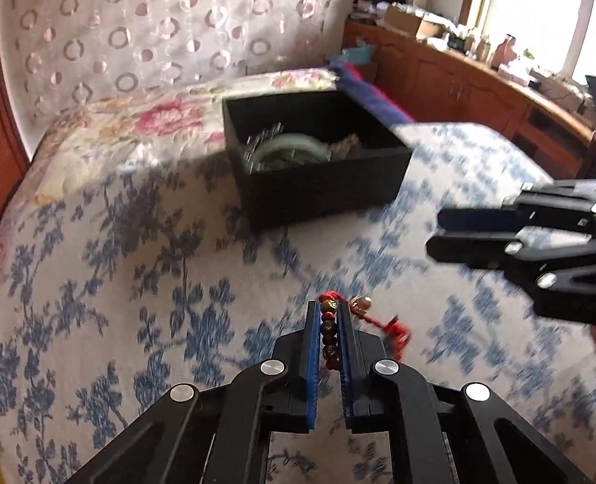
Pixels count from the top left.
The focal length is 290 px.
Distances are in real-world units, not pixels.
Compute the norm of the vector from the spot at pixel (84, 189) to the spot at pixel (333, 407). Use a full sentence.
Answer:
The estimated distance from the spot at pixel (333, 407) to the spot at pixel (84, 189) is 0.30 m.
Which of these two is further from the camera: the spot at pixel (162, 12), the spot at pixel (333, 407)? Use a full sentence.
Answer:
Between the spot at pixel (162, 12) and the spot at pixel (333, 407), the greater distance from the camera belongs to the spot at pixel (162, 12).
Which sits closer to the camera, the spot at pixel (190, 59) or the spot at pixel (179, 18), in this frame? Use a full sentence.
Answer:
Weighing the spot at pixel (190, 59) against the spot at pixel (179, 18) for camera distance, the nearer is the spot at pixel (179, 18).
Distance of the spot at pixel (84, 189) from the lens? Use a full sentence.
Answer:
From the lens, the spot at pixel (84, 189) is about 0.24 m away.
Would the spot at pixel (549, 393) be farther from the viewpoint than the spot at pixel (449, 39)?
Answer:
No.
Distance, the spot at pixel (190, 59) to the spot at pixel (549, 393)? Use a full sentence.
Answer:
The actual distance between the spot at pixel (190, 59) and the spot at pixel (549, 393) is close to 2.16 m.
Calculate the distance from the spot at pixel (162, 12) to the spot at pixel (449, 39). Use a full sentence.
Answer:
The spot at pixel (449, 39) lies at a distance from the spot at pixel (162, 12) of about 1.79 m.
